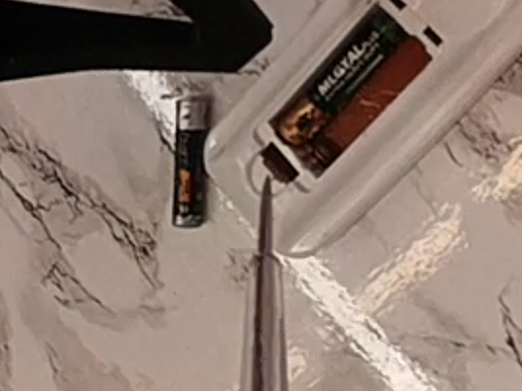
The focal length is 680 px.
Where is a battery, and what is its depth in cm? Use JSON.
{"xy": [192, 106], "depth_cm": 21.7}
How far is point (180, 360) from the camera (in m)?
0.230
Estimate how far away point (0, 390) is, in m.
0.277
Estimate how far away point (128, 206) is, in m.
0.239
